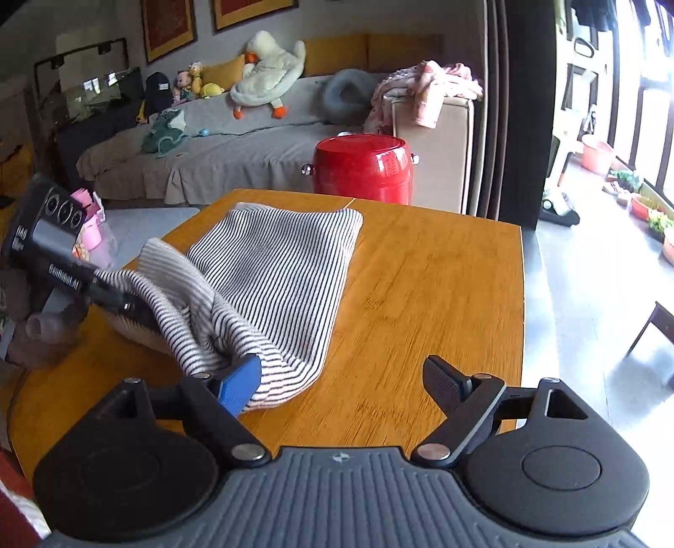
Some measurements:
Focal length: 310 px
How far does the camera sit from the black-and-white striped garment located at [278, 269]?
About 30.6 cm.
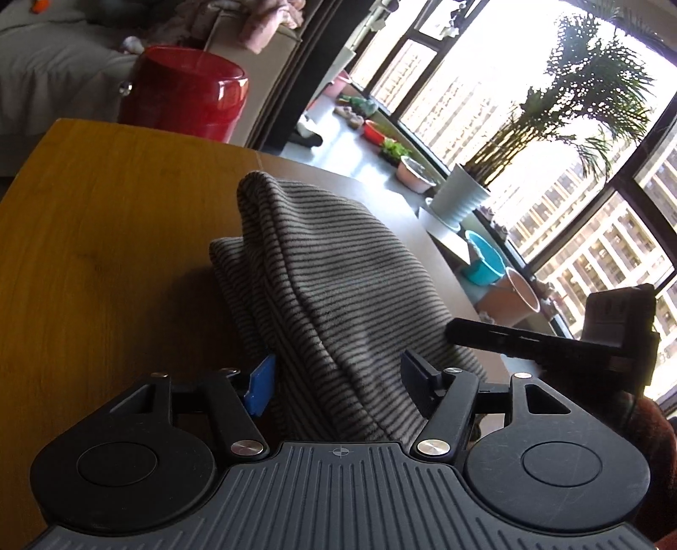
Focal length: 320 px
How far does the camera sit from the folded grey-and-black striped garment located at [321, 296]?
About 15.2 cm.
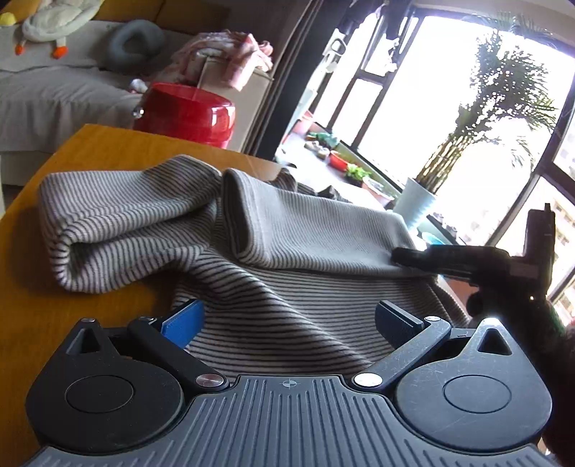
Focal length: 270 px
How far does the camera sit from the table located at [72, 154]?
About 22.0 cm.
